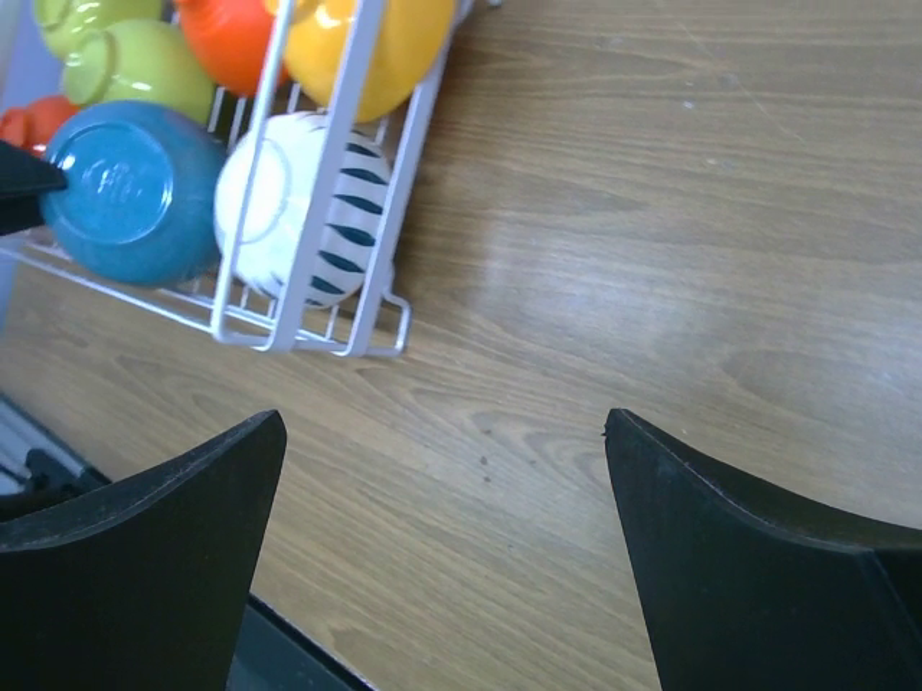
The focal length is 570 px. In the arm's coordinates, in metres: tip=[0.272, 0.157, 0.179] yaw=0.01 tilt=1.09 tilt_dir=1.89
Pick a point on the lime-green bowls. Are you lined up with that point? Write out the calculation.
Lime-green bowls: at (136, 65)
Spot straight below the gripper: (614, 422)
Error right in the image ≈ -0.279 m
Error up in the image ≈ 0.237 m
Image right, in the arm's axes = (cos(yaw), sin(yaw)) = (cos(0.01), sin(0.01)) = (1.000, 0.010)
Image up, in the arm's axes = (-sin(yaw), cos(yaw)) = (-0.010, 1.000)
Move = error right * image right + error up * image up = -0.279 * (1.000, 0.010) + 0.237 * (-0.010, 1.000) = (-0.281, 0.234) m
New position = tip + move = (0.272, 0.157) + (-0.281, 0.234) = (-0.009, 0.391) m
Distance to move = sqrt((-0.281)^2 + 0.234^2) = 0.366 m
Lined up (within 0.02 m)? 0.366 >= 0.02, so no
